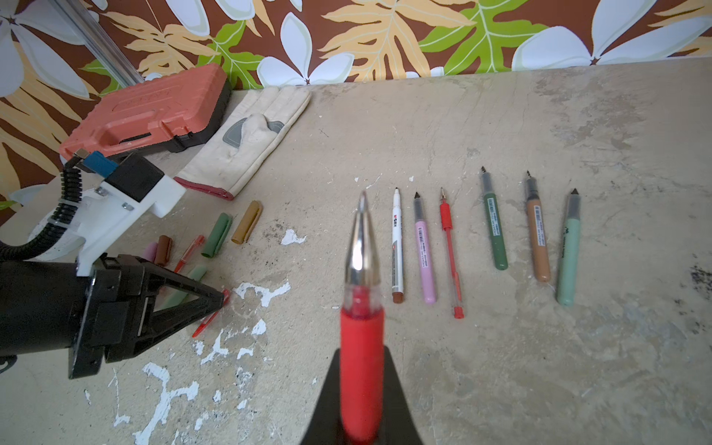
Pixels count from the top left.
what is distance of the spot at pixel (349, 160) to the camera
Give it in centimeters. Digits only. 35.4
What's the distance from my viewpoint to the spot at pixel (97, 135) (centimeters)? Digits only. 42.1
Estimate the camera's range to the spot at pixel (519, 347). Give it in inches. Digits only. 7.8
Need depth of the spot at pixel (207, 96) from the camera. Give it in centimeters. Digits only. 44.2
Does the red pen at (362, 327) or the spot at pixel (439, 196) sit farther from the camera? spot at pixel (439, 196)
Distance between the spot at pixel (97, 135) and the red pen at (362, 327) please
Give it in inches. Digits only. 23.3
